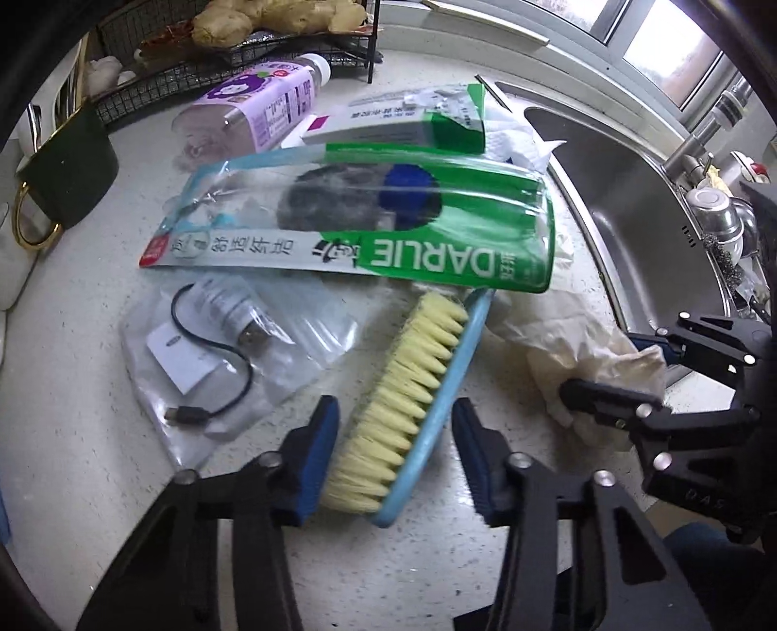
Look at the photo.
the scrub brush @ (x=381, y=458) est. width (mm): 29
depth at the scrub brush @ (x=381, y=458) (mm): 95
